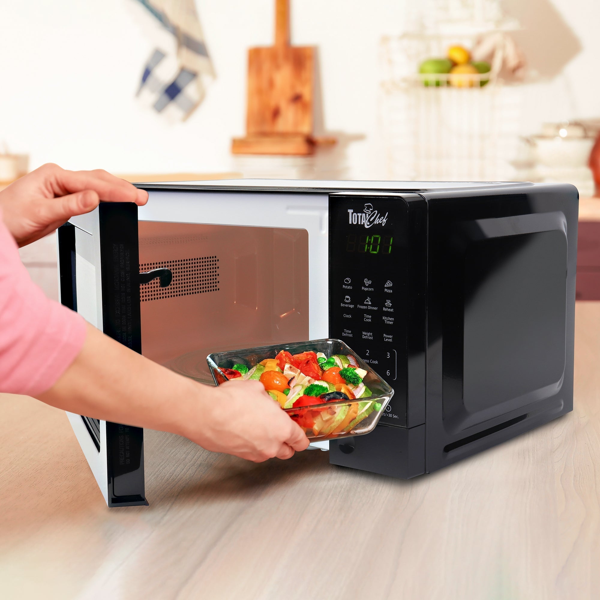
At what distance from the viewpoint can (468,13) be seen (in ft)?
7.79

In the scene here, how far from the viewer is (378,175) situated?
2713mm

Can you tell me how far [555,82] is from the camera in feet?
8.36

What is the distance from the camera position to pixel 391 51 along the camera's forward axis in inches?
103

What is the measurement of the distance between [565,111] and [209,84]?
4.76 ft

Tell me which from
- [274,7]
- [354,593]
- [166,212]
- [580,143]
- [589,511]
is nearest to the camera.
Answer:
[354,593]

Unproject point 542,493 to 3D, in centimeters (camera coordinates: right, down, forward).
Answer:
(25, 20, 69)

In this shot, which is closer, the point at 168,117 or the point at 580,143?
the point at 580,143

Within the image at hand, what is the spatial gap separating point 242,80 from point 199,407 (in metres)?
2.48

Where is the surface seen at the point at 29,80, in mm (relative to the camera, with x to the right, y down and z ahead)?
(-1227, -998, 2977)

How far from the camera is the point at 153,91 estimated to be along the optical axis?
2.83 m

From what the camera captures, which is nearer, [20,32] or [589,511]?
[589,511]

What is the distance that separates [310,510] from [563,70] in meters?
2.41

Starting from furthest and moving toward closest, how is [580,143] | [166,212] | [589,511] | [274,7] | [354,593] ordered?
[274,7]
[580,143]
[166,212]
[589,511]
[354,593]

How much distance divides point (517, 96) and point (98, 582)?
224 cm

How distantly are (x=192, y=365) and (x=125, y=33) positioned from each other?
232 cm

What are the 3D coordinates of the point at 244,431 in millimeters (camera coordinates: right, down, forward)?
(-47, 112, 559)

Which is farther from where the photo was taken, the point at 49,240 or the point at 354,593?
the point at 49,240

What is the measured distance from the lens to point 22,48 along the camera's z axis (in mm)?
2953

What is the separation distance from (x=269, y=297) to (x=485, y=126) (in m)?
1.49

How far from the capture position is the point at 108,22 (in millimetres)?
2873

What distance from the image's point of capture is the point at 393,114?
2557 millimetres

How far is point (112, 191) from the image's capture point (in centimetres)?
63
